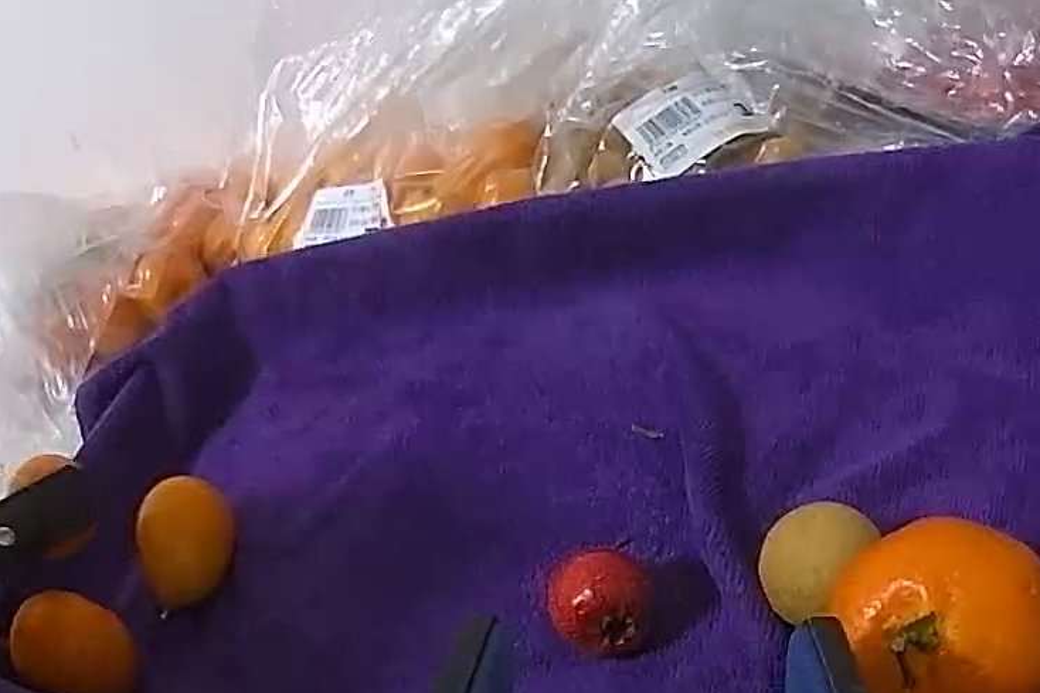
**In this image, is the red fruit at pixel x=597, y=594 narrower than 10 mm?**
No

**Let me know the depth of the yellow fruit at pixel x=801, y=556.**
Roughly 166 mm

